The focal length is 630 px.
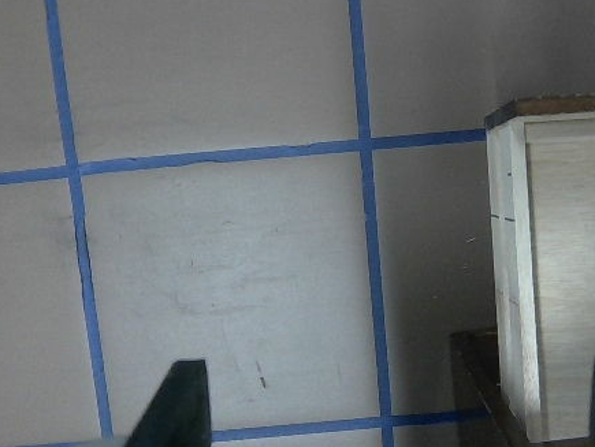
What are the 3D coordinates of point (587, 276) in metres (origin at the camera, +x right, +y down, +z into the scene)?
(0.178, 0.033, 0.379)

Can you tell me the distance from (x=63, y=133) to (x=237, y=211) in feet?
0.506

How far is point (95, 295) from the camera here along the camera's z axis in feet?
1.772

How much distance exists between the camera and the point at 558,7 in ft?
1.626

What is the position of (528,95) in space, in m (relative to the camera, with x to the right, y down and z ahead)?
(0.188, -0.105, 0.503)

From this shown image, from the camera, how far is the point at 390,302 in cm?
52.3

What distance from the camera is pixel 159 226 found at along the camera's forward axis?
0.532m

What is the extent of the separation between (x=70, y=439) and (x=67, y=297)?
0.120m

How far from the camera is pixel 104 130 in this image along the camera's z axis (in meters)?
0.529

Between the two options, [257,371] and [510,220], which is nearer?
[510,220]

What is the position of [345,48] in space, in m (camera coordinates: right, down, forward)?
(0.039, -0.142, 0.509)

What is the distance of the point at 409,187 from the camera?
51.6 cm

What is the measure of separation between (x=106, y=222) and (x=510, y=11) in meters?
0.372

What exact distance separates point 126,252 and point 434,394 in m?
0.282

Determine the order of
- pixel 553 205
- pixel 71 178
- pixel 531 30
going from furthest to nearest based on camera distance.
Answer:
pixel 71 178 > pixel 531 30 > pixel 553 205

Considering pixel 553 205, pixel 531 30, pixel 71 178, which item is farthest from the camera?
pixel 71 178

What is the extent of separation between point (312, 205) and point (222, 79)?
12.5cm

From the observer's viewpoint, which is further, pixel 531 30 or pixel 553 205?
pixel 531 30

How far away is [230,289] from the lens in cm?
53.2

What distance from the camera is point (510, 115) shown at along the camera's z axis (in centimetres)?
34.0

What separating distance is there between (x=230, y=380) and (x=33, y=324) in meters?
0.169

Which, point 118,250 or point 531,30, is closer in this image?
point 531,30

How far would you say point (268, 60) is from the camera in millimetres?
515
